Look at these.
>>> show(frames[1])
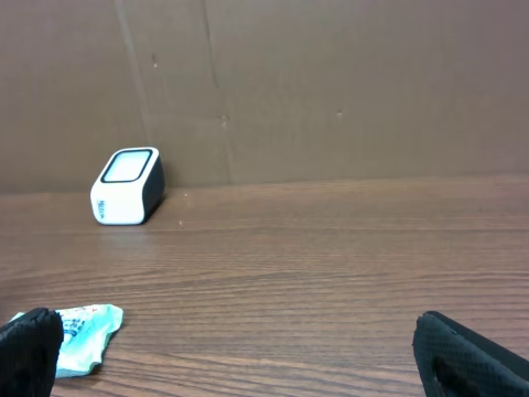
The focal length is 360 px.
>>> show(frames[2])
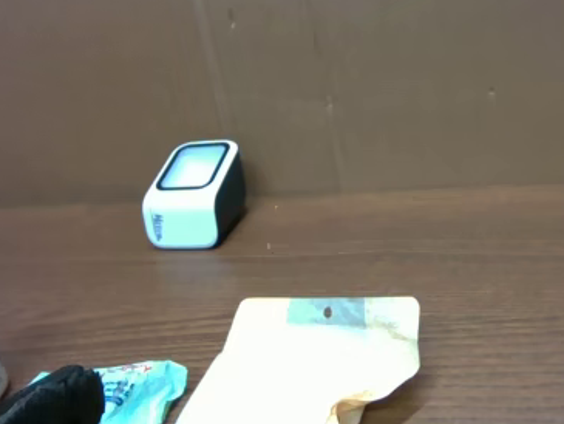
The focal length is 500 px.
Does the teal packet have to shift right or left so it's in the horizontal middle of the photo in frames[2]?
Right.

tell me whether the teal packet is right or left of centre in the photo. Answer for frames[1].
Left.

